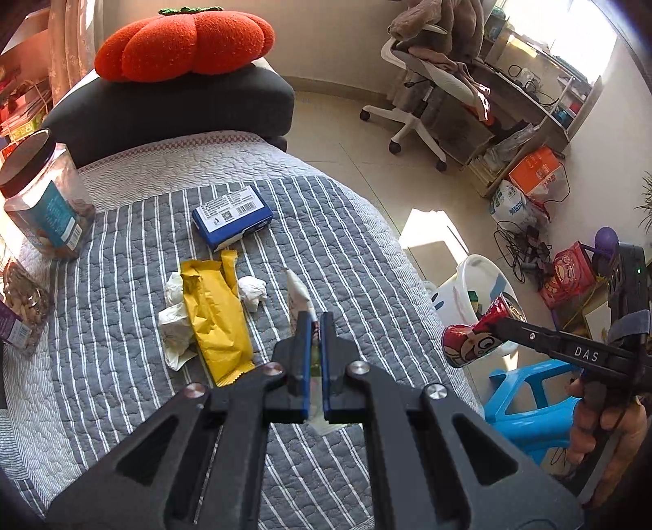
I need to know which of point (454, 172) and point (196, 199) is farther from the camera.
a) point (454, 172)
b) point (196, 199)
a
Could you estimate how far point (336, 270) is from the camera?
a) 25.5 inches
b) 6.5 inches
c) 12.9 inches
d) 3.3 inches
c
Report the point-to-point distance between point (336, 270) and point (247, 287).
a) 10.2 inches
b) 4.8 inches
b
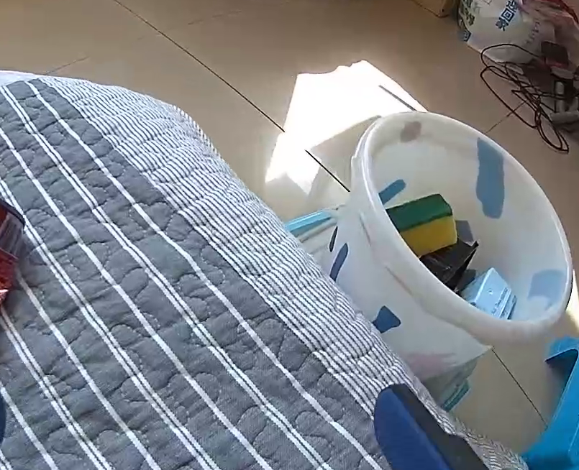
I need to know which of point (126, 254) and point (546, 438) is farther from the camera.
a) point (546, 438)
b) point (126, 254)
a
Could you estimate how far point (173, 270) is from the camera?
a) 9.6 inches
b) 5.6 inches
a
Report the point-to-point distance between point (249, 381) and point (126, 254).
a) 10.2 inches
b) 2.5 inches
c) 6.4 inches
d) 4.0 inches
d
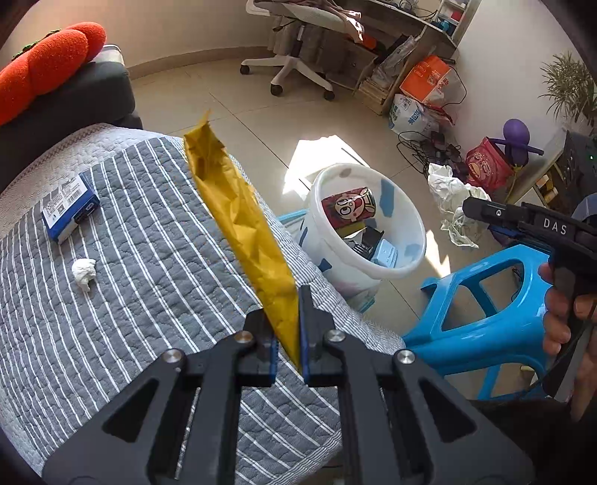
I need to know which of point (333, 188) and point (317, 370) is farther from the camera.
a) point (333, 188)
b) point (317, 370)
a
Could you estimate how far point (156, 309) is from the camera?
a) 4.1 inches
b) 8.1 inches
b
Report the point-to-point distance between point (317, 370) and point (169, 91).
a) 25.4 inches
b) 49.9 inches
b
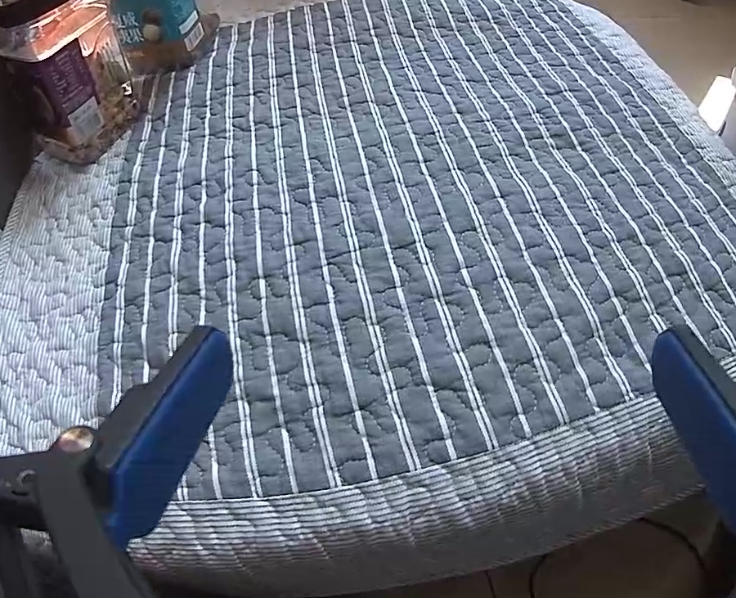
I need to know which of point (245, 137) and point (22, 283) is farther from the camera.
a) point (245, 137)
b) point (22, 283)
a
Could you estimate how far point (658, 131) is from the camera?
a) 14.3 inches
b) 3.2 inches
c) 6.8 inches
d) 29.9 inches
a
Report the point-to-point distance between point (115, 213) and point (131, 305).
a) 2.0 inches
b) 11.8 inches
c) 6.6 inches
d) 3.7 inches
d
